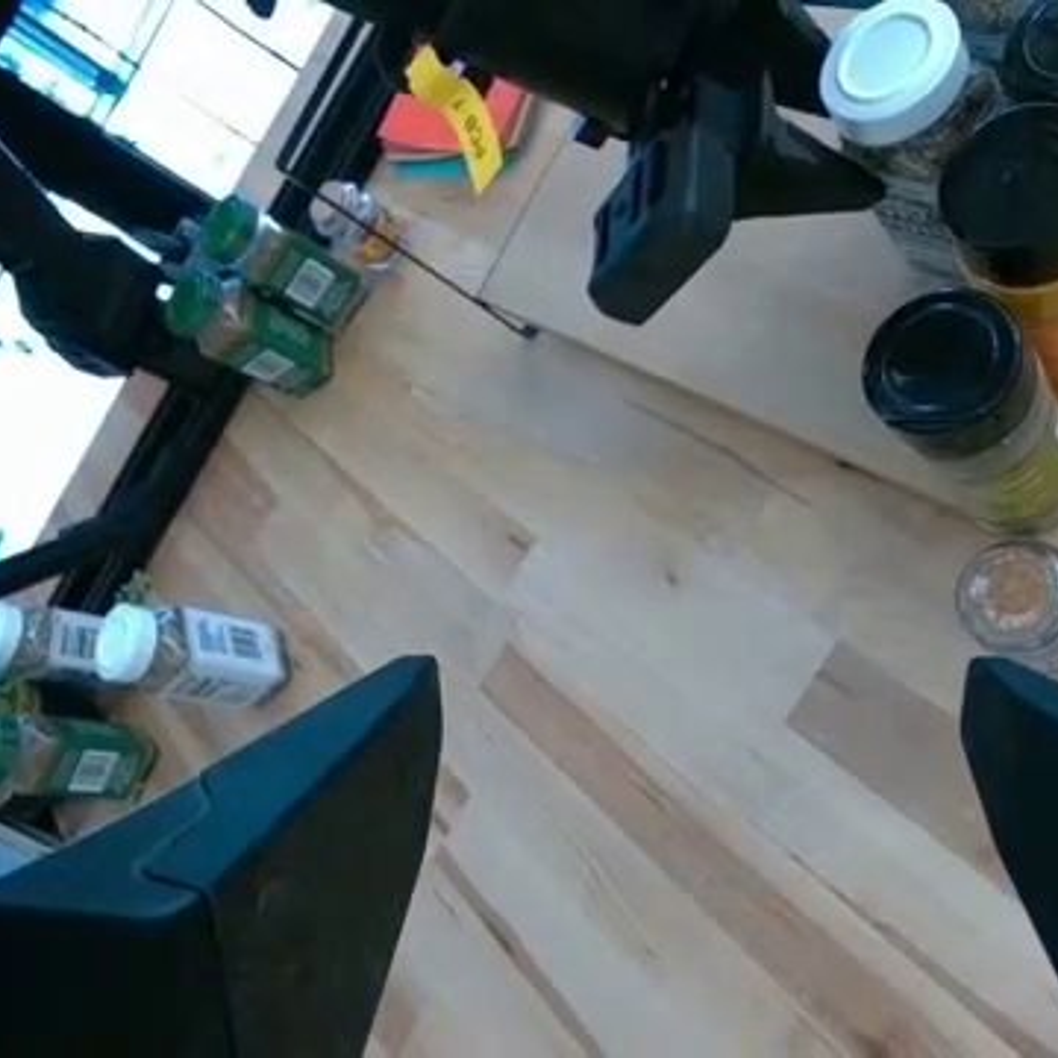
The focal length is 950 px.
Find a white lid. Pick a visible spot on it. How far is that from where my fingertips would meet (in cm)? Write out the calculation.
Where the fingertips would meet: pixel (709, 693), depth ≈ 10.9 cm
White lid: pixel (133, 630), depth ≈ 54.0 cm
Forward = object depth − fingertip depth = 54.0 − 10.9 = 43.1 cm
Right of the fingertips ≈ -28.7 cm
Down from the fingertips ≈ 3.8 cm
Total distance = √(forward² + right² + down²) = √(43.1² + (-28.7)² + 3.8²) = 51.9 cm
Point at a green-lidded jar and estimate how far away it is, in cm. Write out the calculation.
Position in the image: (33, 753)
Edges: (61, 718), (61, 797)
Apparent size = 797 − 718 = 79 px
Physical size ≈ 5.3 cm
Distance = focal length × physical size ÷ apparent size = 950 × 5.3 ÷ 79 = 63.7 cm
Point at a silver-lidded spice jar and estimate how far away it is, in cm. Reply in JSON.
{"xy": [909, 92], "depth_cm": 28.7}
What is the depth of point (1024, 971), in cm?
34.1
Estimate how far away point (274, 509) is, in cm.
67.6
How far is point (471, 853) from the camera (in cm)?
49.4
